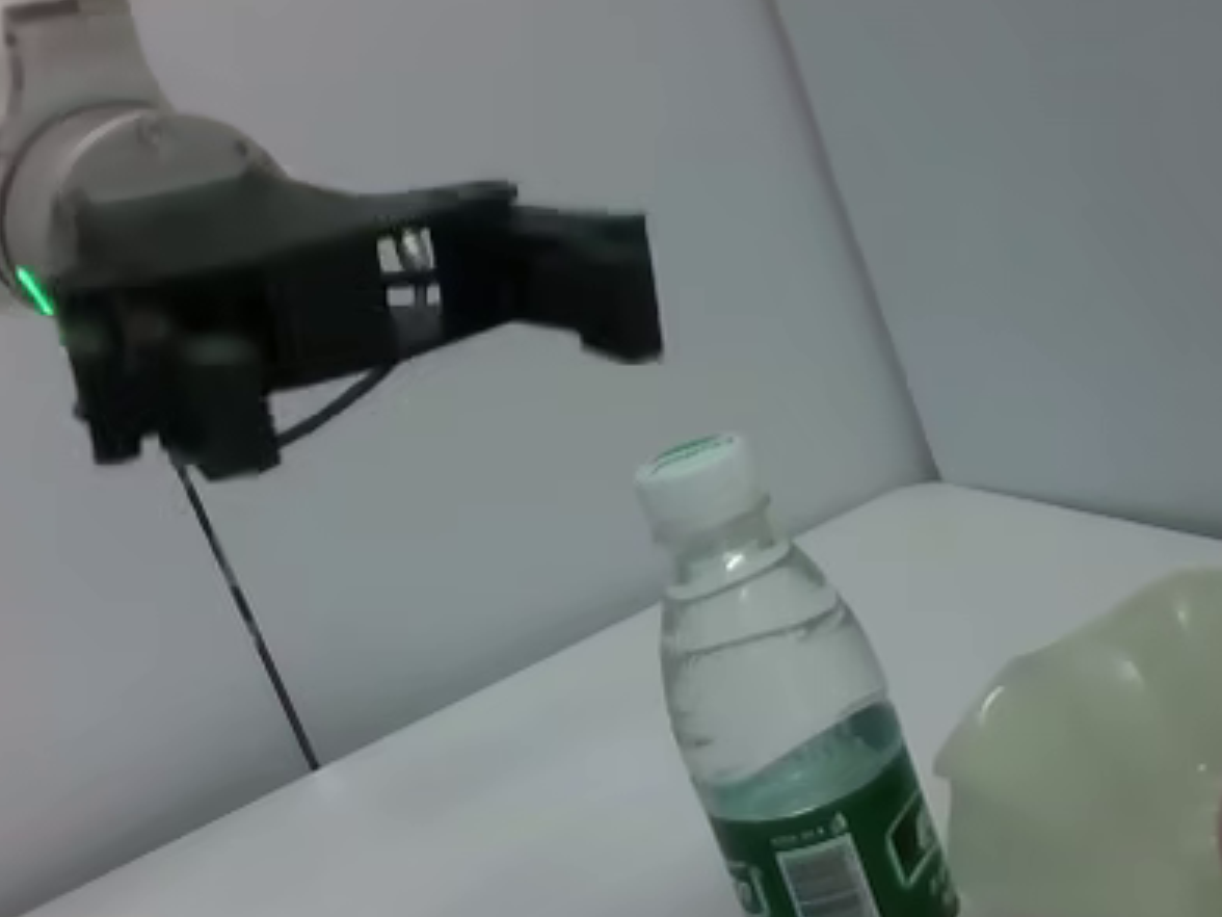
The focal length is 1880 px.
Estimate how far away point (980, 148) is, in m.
0.841
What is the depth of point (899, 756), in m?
0.519
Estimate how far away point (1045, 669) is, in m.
0.598
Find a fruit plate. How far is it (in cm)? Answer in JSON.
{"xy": [1089, 765], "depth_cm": 58.5}
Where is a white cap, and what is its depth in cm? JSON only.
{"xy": [702, 485], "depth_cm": 49.1}
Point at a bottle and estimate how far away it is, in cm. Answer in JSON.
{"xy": [787, 725], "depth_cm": 50.1}
